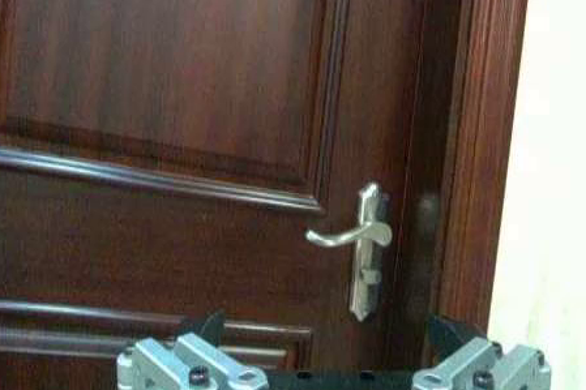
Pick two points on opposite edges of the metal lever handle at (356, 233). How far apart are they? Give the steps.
True size ≈ 11.5 cm
Edge pixels: (306, 235), (392, 233)
Apparent size = √((392 − 306)² + (235 − 233)²) = 86 px
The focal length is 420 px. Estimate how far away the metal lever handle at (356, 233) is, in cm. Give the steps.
Distance = focal length × true size ÷ apparent size = 420 × 11.5 ÷ 86 = 56.2 cm
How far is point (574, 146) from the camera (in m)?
0.561
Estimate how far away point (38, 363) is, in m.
0.511
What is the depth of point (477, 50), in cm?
50.4
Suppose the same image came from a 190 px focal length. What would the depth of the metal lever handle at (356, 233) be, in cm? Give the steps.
Distance = focal length × true size ÷ apparent size = 190 × 11.5 ÷ 86 = 25.4 cm
